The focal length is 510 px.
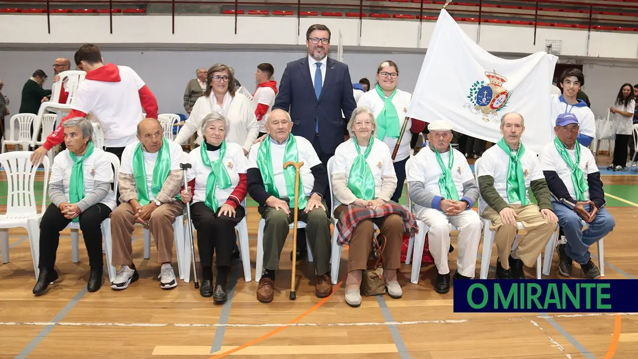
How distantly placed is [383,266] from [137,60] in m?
10.2

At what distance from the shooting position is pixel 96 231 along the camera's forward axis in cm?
343

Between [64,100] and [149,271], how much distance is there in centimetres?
315

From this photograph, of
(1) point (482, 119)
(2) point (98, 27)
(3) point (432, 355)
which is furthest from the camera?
(2) point (98, 27)

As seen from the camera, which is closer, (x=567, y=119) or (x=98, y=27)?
(x=567, y=119)

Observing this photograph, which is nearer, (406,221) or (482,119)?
(406,221)

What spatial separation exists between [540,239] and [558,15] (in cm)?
1144

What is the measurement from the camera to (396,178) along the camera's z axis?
150 inches

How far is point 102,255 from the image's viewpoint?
363 cm

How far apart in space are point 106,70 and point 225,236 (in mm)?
1659

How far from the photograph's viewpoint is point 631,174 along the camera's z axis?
28.8 feet

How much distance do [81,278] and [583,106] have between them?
14.2 feet

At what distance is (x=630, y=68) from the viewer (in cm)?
1309

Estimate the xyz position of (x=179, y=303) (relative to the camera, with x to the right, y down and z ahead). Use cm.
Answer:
(-89, 78, 325)

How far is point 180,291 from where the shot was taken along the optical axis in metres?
3.45

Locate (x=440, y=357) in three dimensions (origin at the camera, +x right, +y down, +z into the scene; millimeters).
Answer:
(617, 900, 2598)

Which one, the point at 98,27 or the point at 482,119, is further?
the point at 98,27

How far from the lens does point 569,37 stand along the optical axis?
11.4 meters

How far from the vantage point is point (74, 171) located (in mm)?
3510

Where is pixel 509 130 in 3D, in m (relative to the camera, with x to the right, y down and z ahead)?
(1.37, -0.36, 3.69)

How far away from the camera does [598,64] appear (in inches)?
512

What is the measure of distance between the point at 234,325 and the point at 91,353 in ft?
2.46

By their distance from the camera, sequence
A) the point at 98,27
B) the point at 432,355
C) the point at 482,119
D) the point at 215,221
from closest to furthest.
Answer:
the point at 432,355 → the point at 215,221 → the point at 482,119 → the point at 98,27
